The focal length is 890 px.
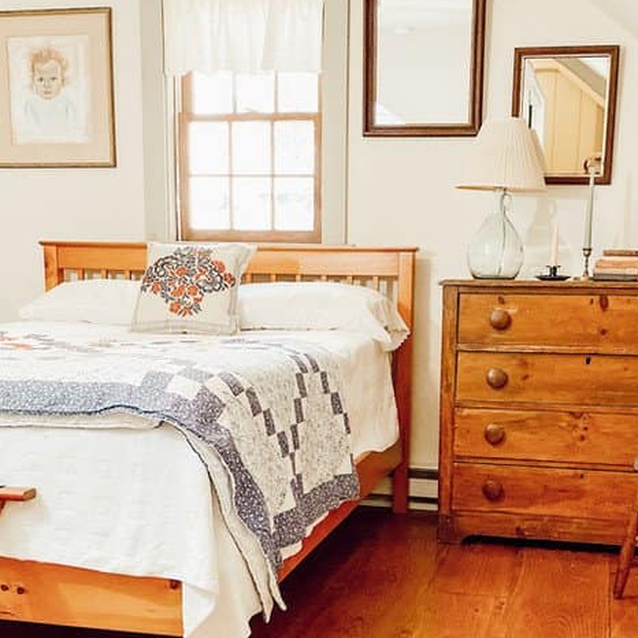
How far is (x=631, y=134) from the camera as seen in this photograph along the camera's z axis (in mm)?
3346

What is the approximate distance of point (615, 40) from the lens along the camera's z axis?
10.9 feet

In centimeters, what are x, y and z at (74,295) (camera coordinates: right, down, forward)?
(-92, -9, 342)

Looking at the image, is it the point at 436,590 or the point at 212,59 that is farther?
the point at 212,59

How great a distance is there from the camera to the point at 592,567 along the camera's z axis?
2.93m

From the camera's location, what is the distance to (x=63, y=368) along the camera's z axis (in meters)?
2.08

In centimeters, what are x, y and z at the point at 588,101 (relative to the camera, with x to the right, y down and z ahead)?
(102, -82, 337)

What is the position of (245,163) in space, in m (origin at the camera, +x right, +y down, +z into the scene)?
(-0.31, -0.65, 3.79)

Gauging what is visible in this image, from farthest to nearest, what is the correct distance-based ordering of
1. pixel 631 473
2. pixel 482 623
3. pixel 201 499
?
pixel 631 473 > pixel 482 623 > pixel 201 499

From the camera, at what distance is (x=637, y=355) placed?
2.96 m

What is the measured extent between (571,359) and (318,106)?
1.49 meters

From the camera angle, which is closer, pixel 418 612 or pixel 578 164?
pixel 418 612

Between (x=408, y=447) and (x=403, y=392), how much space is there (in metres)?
0.23

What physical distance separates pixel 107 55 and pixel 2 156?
2.14 feet

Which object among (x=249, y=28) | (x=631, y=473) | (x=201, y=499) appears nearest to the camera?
(x=201, y=499)

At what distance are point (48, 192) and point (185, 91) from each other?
740mm

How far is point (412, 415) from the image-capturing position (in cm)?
363

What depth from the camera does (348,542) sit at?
127 inches

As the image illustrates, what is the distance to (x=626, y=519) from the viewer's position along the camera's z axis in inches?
118

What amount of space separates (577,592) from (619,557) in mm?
246

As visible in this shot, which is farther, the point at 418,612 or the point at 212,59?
the point at 212,59

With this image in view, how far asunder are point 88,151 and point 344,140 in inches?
43.6

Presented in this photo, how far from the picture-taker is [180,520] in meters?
1.78
